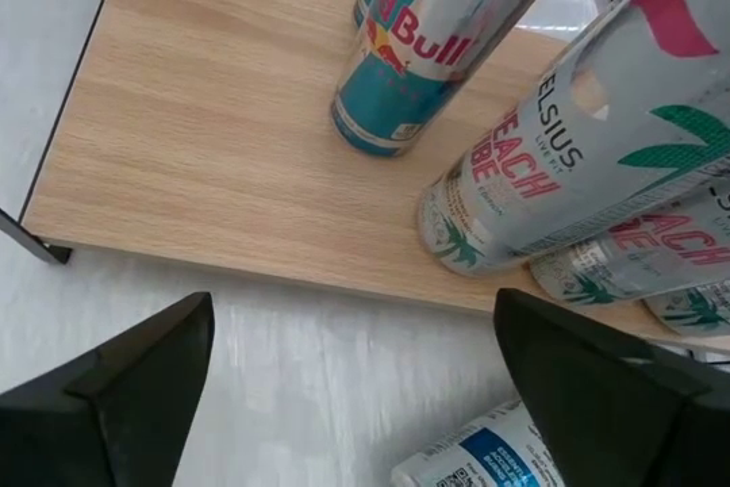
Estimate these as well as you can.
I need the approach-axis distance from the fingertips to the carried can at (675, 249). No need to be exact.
0.05 meters
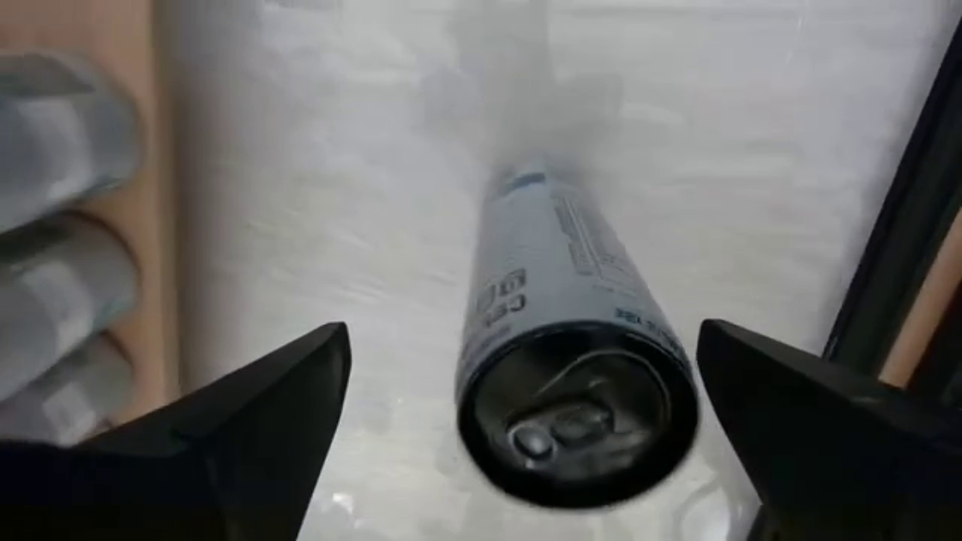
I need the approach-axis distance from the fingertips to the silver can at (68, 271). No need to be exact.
0.08 meters
